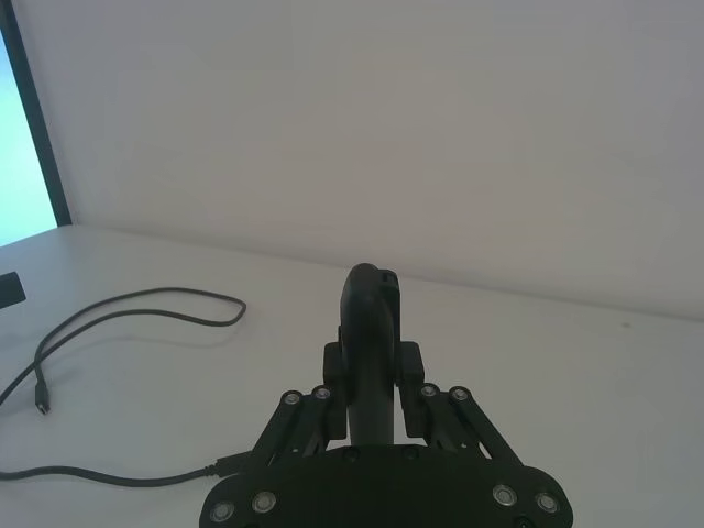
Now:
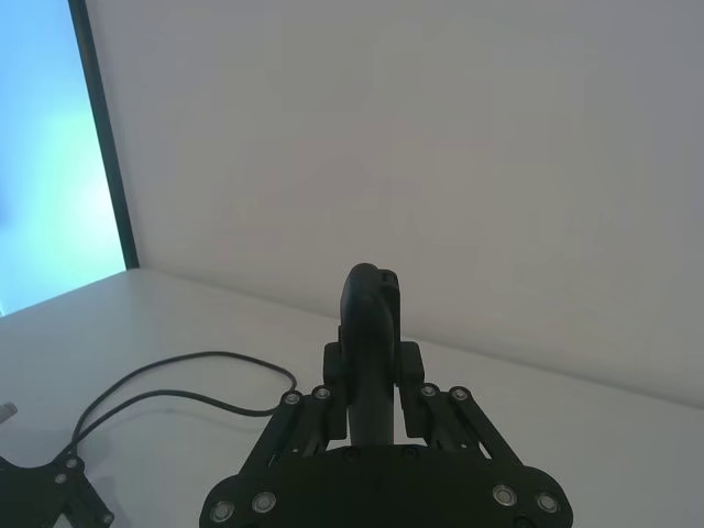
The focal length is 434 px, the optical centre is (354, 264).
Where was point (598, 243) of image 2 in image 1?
[506, 170]
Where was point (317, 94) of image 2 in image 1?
[251, 36]
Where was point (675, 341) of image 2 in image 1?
[567, 251]
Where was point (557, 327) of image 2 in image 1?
[474, 248]
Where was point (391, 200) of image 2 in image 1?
[326, 140]
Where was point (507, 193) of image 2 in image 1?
[429, 128]
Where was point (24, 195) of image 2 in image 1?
out of view
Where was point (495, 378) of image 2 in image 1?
[424, 294]
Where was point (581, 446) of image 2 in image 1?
[494, 337]
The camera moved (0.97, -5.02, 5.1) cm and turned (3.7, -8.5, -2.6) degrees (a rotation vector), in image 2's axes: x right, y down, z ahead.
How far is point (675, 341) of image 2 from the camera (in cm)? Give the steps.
Same point in image 1: (567, 251)
Lens distortion: small
With the camera's turn undone = (567, 251) rotated by (-3.7, 8.5, 2.6) degrees = (654, 291)
Disparity in y = 291 − 341 = -50 px
Pixels from centre = 291 − 264 = 27 px
Depth = (focal length × move down − pixels from centre × move ahead) / disparity = (434 × (-5.02) − 27 × 5.1) / (-50) = (-2178.68 − 137.7) / (-50) = -2316.38 / (-50) = 46.3 cm
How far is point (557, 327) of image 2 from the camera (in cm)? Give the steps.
Same point in image 1: (474, 248)
Lens distortion: small
With the camera's turn undone = (474, 248) rotated by (-3.7, 8.5, 2.6) degrees = (547, 283)
Disparity in y = 283 − 327 = -44 px
Pixels from centre = 283 − 264 = 19 px
Depth = (focal length × move down − pixels from centre × move ahead) / disparity = (434 × (-5.02) − 19 × 5.1) / (-44) = (-2178.68 − 96.9) / (-44) = -2275.58 / (-44) = 51.7 cm
